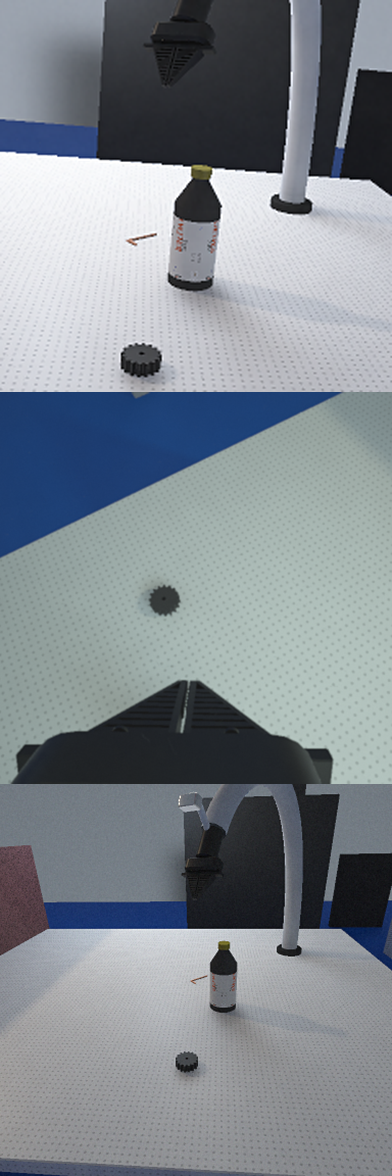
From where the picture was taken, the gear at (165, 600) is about 47 cm away.
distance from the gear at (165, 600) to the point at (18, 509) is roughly 120 cm
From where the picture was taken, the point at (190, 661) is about 45 cm away.
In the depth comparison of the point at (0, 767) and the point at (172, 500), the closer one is the point at (0, 767).
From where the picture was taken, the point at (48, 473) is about 145 cm away.
